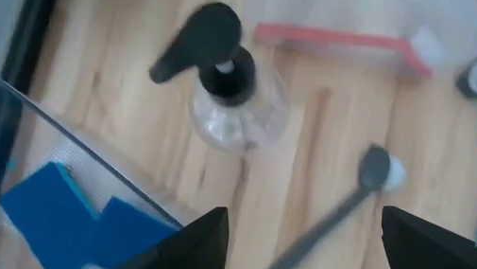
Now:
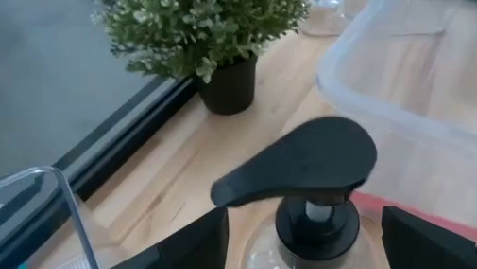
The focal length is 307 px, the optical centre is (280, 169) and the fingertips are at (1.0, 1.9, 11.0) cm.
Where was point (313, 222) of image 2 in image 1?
[224, 73]
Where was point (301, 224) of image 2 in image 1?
[218, 77]
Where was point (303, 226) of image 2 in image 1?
[219, 78]
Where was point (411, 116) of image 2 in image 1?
out of view
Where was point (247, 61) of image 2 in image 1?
out of view
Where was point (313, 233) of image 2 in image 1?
[227, 80]
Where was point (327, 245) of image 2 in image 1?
[239, 83]
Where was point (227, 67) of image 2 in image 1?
out of view
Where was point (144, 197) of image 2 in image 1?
[84, 78]
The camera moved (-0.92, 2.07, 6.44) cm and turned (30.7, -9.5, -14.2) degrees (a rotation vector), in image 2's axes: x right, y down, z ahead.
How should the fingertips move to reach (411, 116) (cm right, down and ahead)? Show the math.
Match in image 1: out of view, so can't triangulate
Depth ≈ 16.1 cm
Right of the camera = (x − centre x) × depth ÷ focal length = (411 − 280) × 16.1 ÷ 307 = 6.9 cm
Down from the camera = (y − centre y) × depth ÷ focal length = (116 − 169) × 16.1 ÷ 307 = -2.8 cm
From the fingertips = (right, down, depth) − fingertips = (6.9, -2.8, 16.1) − (1.0, 1.9, 11.0) = (5.9, -4.7, 5.1) cm
Between the fingers? no
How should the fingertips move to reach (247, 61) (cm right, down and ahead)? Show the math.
Match in image 1: out of view, so can't triangulate
Depth ≈ 31.1 cm
Right of the camera = (x − centre x) × depth ÷ focal length = (247 − 280) × 31.1 ÷ 307 = -3.3 cm
Down from the camera = (y − centre y) × depth ÷ focal length = (61 − 169) × 31.1 ÷ 307 = -10.9 cm
From the fingertips = (right, down, depth) − fingertips = (-3.3, -10.9, 31.1) − (1.0, 1.9, 11.0) = (-4.3, -12.8, 20.1) cm
Between the fingers? no
